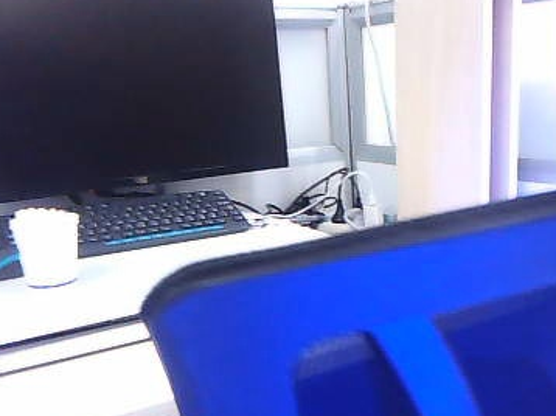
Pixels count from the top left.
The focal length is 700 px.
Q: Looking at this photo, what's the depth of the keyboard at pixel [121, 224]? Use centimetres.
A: 114.1 centimetres
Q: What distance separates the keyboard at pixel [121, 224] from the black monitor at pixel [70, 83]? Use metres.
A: 0.242 metres
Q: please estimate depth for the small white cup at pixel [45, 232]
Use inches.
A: 34.4 inches
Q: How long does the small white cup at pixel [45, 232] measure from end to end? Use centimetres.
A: 9.9 centimetres
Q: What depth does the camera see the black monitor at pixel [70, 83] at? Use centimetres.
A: 114.1 centimetres
